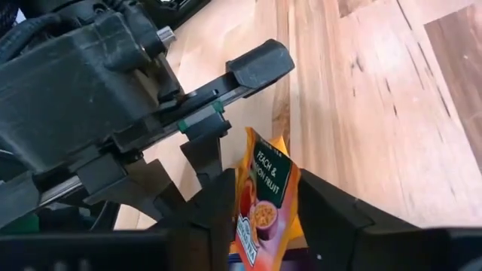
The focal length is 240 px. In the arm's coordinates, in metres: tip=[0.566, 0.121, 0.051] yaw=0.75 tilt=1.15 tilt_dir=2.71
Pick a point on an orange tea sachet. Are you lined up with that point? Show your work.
Orange tea sachet: at (268, 169)
Going straight down, the gripper lands at: (269, 177)
Gap right in the picture ≈ 0.006 m
Gap up in the picture ≈ -0.001 m
Picture right, in the arm's axes = (cos(yaw), sin(yaw)) = (cos(0.75), sin(0.75)) = (0.732, 0.682)
Picture up, in the arm's axes = (-sin(yaw), cos(yaw)) = (-0.682, 0.732)
Move = gap right * picture right + gap up * picture up = 0.006 * (0.732, 0.682) + (-0.001) * (-0.682, 0.732) = (0.005, 0.003) m
New position = tip + move = (0.566, 0.121) + (0.005, 0.003) = (0.571, 0.124) m
Distance to move = sqrt(0.005^2 + 0.003^2) = 0.006 m
Lined up (within 0.02 m)? 0.006 < 0.02, so yes
